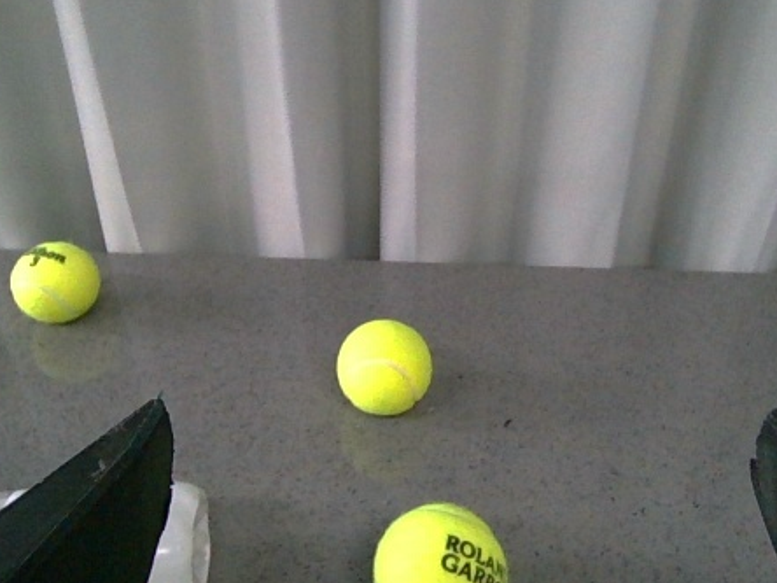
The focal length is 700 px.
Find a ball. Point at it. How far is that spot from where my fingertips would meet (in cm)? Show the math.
Where the fingertips would meet: at (448, 423), depth ≈ 10.0 cm
Ball: at (384, 365), depth ≈ 48.0 cm
Ahead = object depth - fingertip depth = 48.0 - 10.0 = 38.0 cm
Right of the fingertips ≈ -1.5 cm
Down from the fingertips ≈ 4.5 cm
Straight-line distance = √(ahead² + right² + down²) = √(38.0² + (-1.5)² + 4.5²) = 38.3 cm
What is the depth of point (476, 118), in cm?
65.2
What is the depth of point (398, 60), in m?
0.603
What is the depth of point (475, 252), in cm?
74.0
